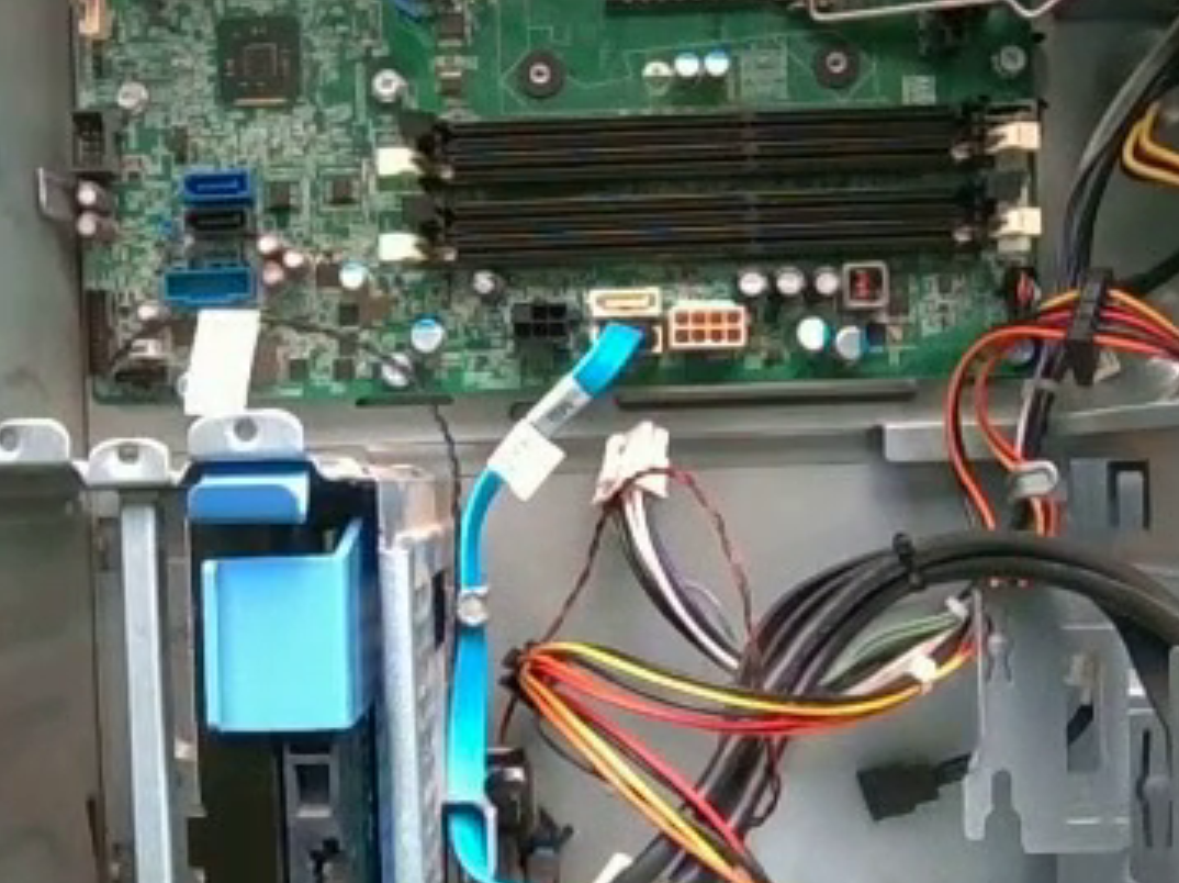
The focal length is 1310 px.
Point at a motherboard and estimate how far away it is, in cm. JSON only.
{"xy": [479, 64], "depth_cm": 33.3}
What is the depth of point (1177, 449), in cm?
25.9
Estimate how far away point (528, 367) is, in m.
0.333
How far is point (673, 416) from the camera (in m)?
0.344
